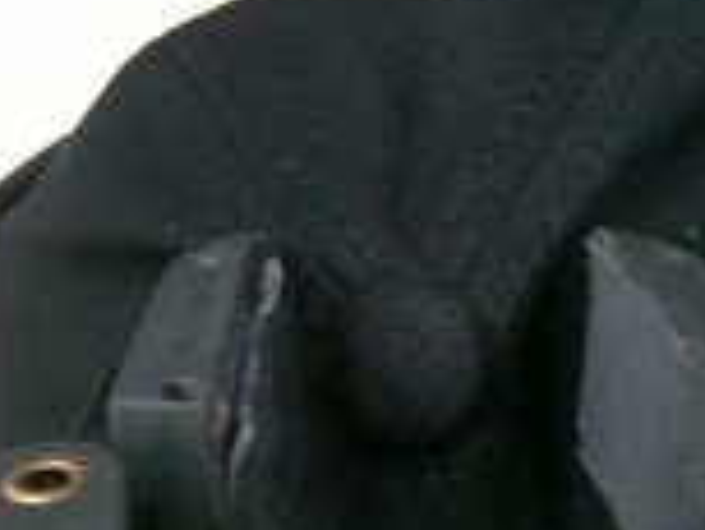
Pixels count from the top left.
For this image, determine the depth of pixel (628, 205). 11.2 centimeters
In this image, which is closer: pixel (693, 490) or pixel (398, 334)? pixel (693, 490)
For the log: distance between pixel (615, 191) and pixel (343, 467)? 4.2 centimeters
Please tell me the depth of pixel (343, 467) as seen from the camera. 10.2 centimeters
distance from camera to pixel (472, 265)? 10.5 centimeters
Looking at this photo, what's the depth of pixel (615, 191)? 11.1 centimeters
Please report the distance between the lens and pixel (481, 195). 11.0 centimeters
